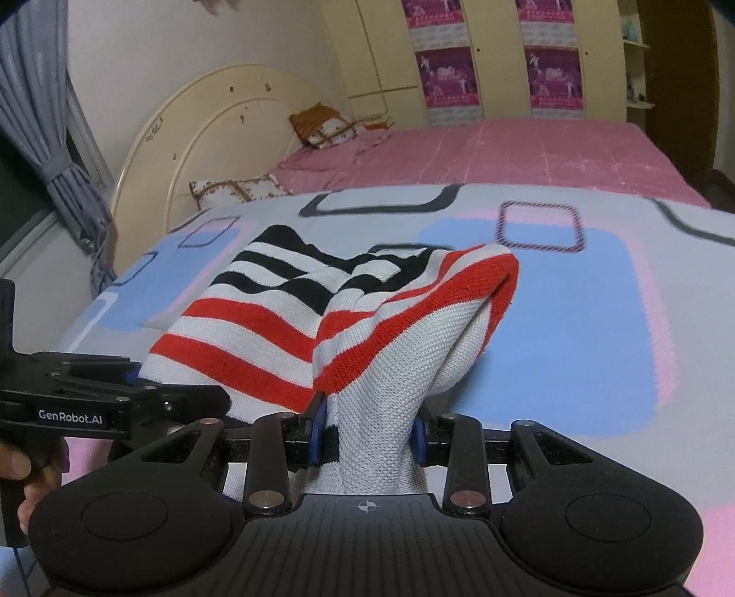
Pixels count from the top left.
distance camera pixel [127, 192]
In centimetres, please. 88.6 centimetres
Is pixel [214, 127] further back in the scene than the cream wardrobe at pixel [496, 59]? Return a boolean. false
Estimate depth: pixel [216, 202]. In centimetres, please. 112.9 centimetres
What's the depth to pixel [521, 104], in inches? 73.3 inches
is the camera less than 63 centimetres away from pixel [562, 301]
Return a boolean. true
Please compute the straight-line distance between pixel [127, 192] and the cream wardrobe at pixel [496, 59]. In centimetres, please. 225.5 centimetres
